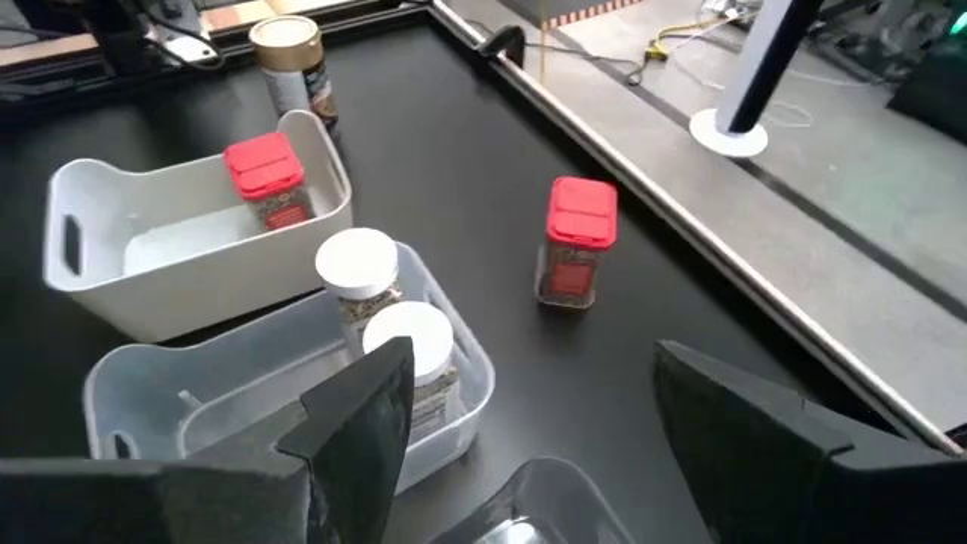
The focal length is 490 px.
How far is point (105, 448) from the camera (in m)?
0.247
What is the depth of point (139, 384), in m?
0.289
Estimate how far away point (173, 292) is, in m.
0.330
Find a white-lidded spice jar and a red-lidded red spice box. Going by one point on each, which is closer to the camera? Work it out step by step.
White-lidded spice jar: at (414, 319), depth ~ 25.7 cm
Red-lidded red spice box: at (582, 213), depth ~ 35.0 cm
Depths: 25.7 < 35.0
Answer: white-lidded spice jar
